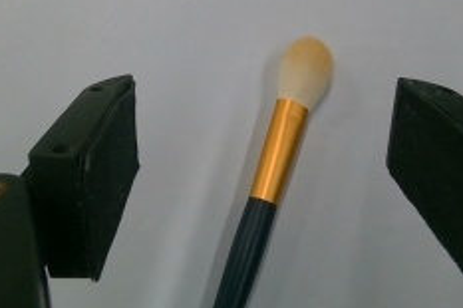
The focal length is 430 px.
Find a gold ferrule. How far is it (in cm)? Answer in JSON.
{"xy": [287, 130], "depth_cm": 18.8}
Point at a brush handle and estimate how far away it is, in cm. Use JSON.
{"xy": [259, 209], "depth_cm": 17.5}
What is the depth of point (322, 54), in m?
0.200
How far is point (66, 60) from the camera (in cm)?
21.3
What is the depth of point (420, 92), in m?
0.094
